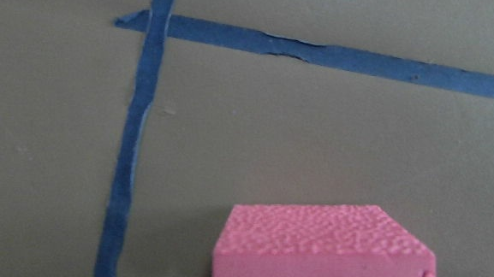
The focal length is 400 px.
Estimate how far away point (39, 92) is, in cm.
17.3
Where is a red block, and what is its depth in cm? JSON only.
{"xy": [284, 257], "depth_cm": 11.0}
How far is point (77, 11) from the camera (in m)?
0.17
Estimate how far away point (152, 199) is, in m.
0.17
